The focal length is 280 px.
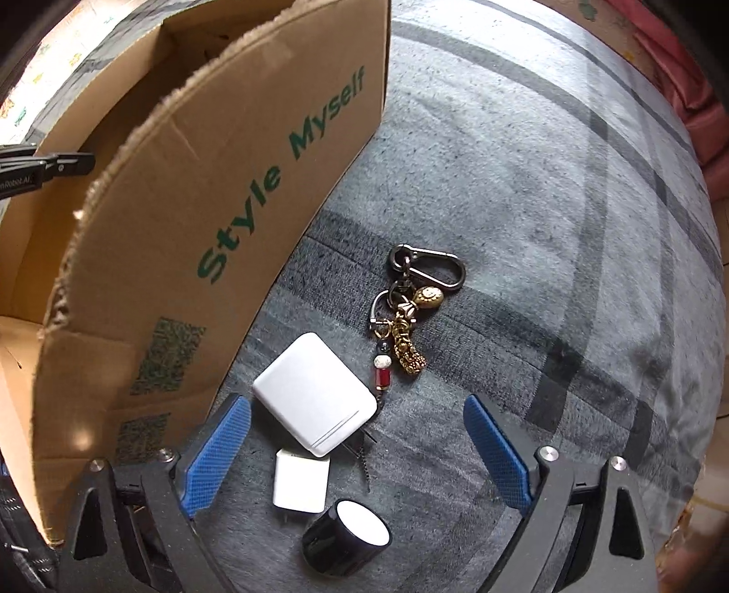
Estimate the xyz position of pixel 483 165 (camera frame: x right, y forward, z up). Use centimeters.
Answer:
(8.6, 16.1, 10.4)

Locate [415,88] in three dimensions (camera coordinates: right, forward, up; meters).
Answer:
(0.047, 0.174, 0.190)

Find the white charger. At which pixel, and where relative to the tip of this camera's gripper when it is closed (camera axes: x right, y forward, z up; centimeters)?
(314, 392), offset (-2.2, -0.5, 0.1)

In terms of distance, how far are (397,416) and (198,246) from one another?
121 millimetres

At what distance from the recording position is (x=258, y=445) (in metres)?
0.139

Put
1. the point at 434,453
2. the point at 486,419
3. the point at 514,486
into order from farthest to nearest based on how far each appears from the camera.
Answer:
the point at 434,453 → the point at 486,419 → the point at 514,486

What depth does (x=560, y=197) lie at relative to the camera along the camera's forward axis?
15.6cm

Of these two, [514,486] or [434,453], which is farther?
[434,453]

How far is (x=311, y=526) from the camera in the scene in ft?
0.395

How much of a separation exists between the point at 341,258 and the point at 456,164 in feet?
0.341

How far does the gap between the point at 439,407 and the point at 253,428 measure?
4.05 inches

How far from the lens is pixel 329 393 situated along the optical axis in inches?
4.91

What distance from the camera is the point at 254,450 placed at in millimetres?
138

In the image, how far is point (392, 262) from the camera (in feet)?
0.501

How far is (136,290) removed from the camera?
0.062 metres

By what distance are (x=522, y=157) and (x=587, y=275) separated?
10.0 centimetres

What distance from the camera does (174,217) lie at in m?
0.064

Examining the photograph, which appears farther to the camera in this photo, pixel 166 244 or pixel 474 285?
pixel 474 285
